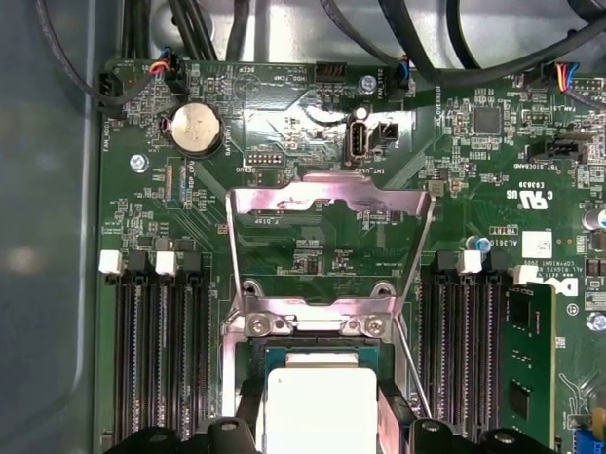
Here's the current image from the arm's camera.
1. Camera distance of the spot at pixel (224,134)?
6.3 inches
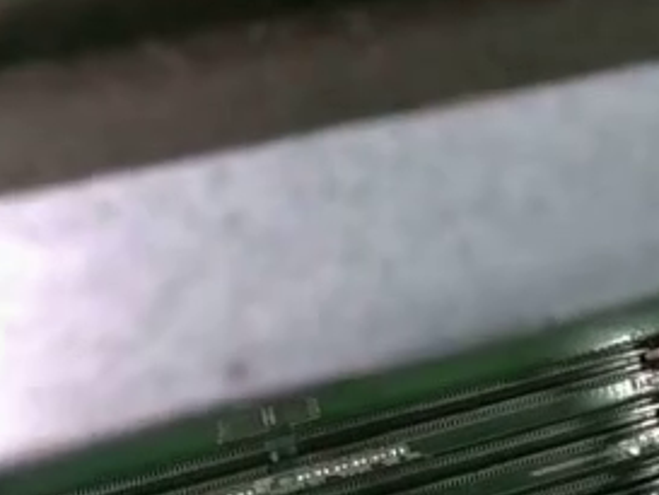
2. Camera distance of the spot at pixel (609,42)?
1.0 inches
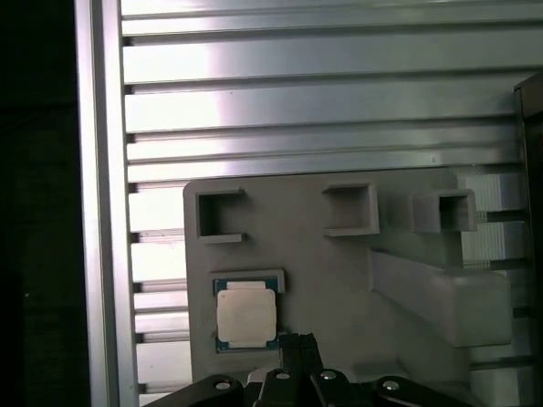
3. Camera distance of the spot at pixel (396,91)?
11.6 inches
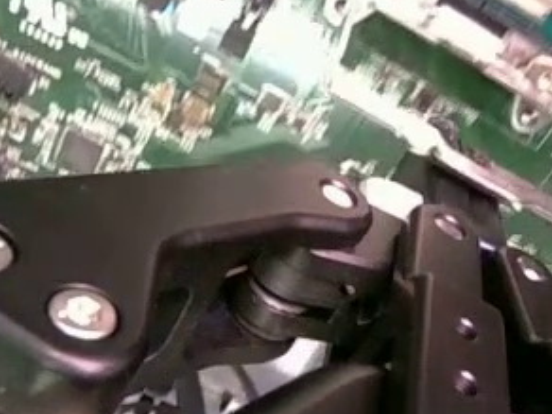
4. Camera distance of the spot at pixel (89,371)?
2.7 inches
